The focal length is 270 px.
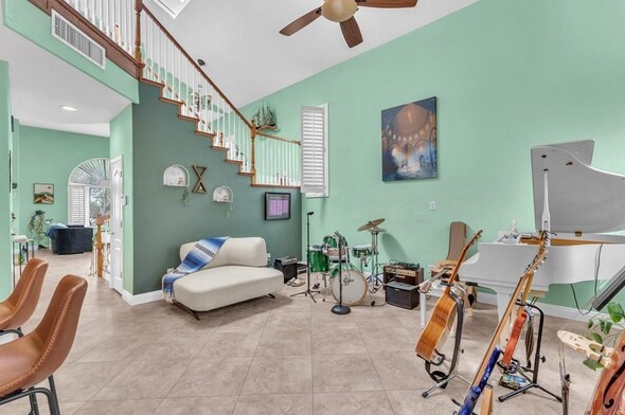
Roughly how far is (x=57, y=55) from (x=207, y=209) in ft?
7.49

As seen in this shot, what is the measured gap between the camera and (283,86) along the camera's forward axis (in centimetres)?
593

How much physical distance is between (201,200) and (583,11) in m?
5.14

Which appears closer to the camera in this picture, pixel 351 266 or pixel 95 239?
pixel 351 266

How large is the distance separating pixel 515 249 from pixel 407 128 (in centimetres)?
263

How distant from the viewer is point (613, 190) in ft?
6.73

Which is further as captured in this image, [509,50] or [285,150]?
[285,150]

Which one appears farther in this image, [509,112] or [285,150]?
[285,150]

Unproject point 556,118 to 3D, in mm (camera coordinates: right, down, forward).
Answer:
(2724, -996, 2918)

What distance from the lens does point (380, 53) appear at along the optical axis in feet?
14.4

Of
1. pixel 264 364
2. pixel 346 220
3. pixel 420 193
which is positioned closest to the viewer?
pixel 264 364

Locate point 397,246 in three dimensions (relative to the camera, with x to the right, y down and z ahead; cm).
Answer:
(134, 61, 414)

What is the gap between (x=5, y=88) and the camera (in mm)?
2481

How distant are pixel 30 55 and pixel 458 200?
15.6 ft

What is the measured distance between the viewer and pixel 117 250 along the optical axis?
400 cm

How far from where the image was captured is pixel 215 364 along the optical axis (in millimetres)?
2091

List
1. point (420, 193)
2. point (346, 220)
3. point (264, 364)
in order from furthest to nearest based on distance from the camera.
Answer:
point (346, 220), point (420, 193), point (264, 364)

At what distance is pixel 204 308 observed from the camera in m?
2.92

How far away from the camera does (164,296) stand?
11.2 feet

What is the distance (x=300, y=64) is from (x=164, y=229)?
377 centimetres

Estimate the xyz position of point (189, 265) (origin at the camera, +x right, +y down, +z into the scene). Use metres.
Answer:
(-1.62, 0.77, 3.58)

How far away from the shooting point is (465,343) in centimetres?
237

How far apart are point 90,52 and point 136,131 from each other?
0.92 meters
